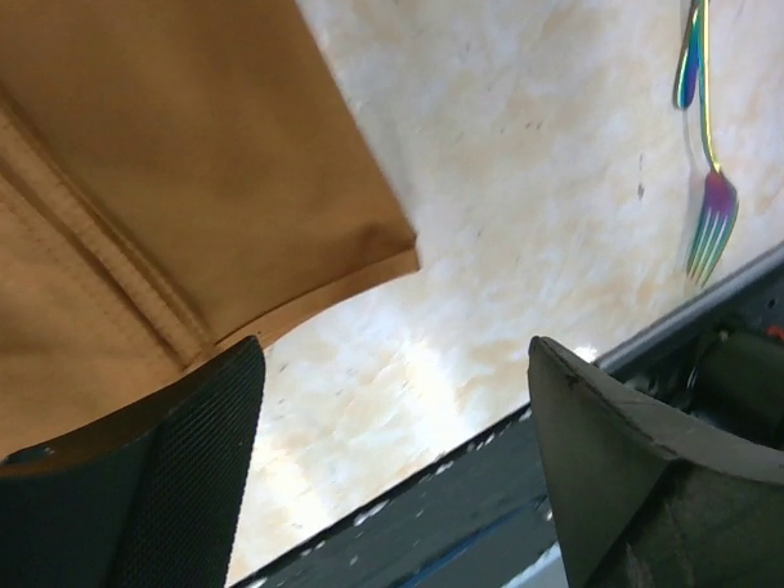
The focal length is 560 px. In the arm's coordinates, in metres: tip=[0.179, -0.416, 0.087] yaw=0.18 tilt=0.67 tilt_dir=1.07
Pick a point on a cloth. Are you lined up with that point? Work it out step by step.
Cloth: at (120, 205)
Spot straight below the gripper: (313, 270)
Error right in the picture: about -0.060 m
Error up in the picture: about 0.031 m
Picture right, in the arm's axes = (cos(yaw), sin(yaw)) = (cos(0.18), sin(0.18)) = (0.984, 0.179)
Picture up, in the arm's axes = (-sin(yaw), cos(yaw)) = (-0.179, 0.984)
Move = error right * picture right + error up * picture up = -0.060 * (0.984, 0.179) + 0.031 * (-0.179, 0.984) = (-0.065, 0.020) m
Goal = tip + move = (0.179, -0.416) + (-0.065, 0.020) = (0.114, -0.396) m
Distance to move = sqrt((-0.065)^2 + 0.020^2) = 0.068 m
Lined up (within 0.02 m)? 0.068 >= 0.02, so no
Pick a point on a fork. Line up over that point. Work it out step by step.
Fork: at (718, 211)
Spot straight below the gripper: (313, 270)
Error right in the picture: about 0.215 m
Error up in the picture: about 0.003 m
Picture right, in the arm's axes = (cos(yaw), sin(yaw)) = (cos(0.18), sin(0.18)) = (0.984, 0.179)
Picture up, in the arm's axes = (-sin(yaw), cos(yaw)) = (-0.179, 0.984)
Move = error right * picture right + error up * picture up = 0.215 * (0.984, 0.179) + 0.003 * (-0.179, 0.984) = (0.211, 0.041) m
Goal = tip + move = (0.179, -0.416) + (0.211, 0.041) = (0.390, -0.375) m
Distance to move = sqrt(0.211^2 + 0.041^2) = 0.215 m
Lined up already (within 0.02 m)? 0.215 >= 0.02, so no
